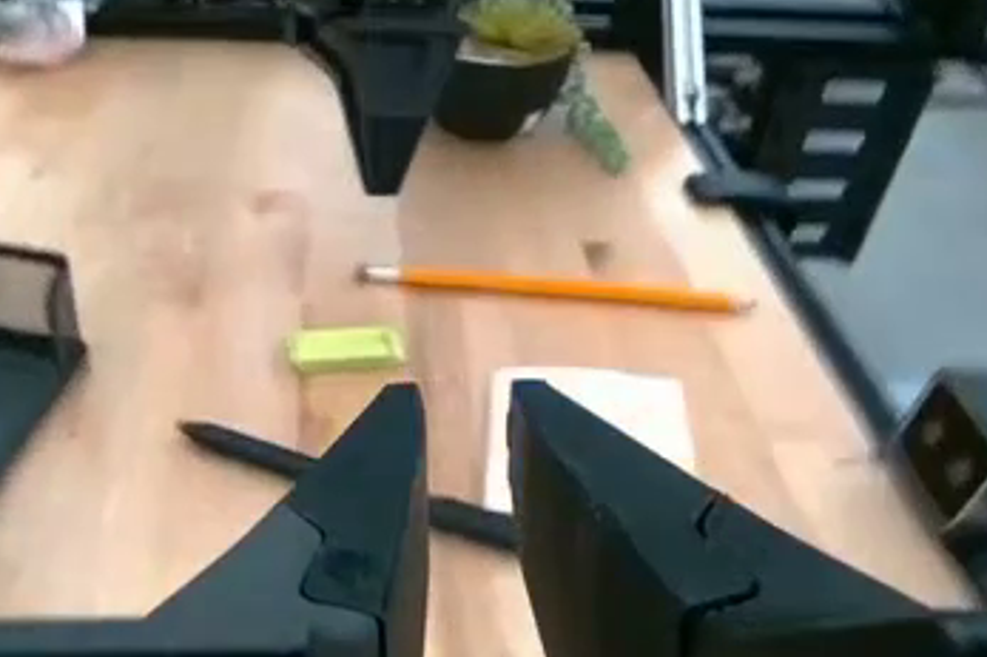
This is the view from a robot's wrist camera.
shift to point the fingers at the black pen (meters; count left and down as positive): [-0.023, 0.145]
